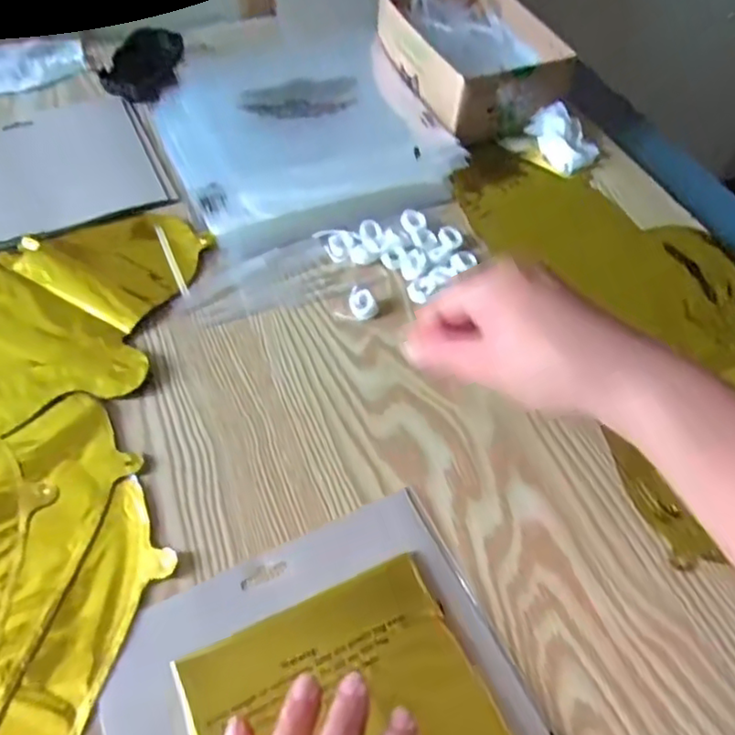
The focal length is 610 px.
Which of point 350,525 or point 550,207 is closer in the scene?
point 350,525

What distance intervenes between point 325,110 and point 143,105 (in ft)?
0.611

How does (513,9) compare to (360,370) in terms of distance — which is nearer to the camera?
(360,370)

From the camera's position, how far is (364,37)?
0.651 metres

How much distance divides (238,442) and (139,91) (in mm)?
410

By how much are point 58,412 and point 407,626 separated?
0.856ft

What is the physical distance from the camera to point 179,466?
0.388m

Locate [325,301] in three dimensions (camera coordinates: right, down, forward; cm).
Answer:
(-3.2, -5.1, 47.6)

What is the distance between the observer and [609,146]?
1.995 feet

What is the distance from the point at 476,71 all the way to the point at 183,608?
0.549 meters

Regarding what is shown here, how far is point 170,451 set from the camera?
39.4cm

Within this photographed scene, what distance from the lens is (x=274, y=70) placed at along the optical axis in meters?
0.614

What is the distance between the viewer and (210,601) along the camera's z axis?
0.339 m

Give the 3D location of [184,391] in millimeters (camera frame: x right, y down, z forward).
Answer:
(-126, 17, 422)

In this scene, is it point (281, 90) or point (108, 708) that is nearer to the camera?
point (108, 708)

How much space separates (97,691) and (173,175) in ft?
1.372

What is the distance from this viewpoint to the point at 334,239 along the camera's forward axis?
1.659 feet

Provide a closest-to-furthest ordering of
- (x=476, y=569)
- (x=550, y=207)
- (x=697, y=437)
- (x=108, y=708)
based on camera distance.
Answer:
(x=697, y=437) < (x=108, y=708) < (x=476, y=569) < (x=550, y=207)

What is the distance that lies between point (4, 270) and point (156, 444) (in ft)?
0.704

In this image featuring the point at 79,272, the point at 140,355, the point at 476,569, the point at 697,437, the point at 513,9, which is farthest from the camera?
the point at 513,9

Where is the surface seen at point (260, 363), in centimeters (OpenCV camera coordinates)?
(-7.7, -0.3, 43.9)

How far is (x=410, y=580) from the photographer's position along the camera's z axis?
34.7cm

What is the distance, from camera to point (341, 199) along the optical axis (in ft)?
1.726
